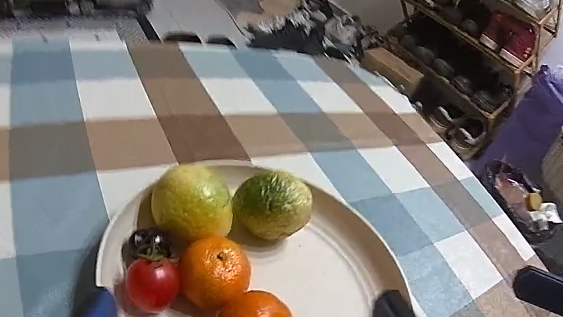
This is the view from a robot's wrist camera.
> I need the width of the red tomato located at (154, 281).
2.9 cm
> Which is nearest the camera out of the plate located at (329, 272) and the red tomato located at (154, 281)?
the red tomato
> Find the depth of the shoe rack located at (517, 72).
124.9 cm
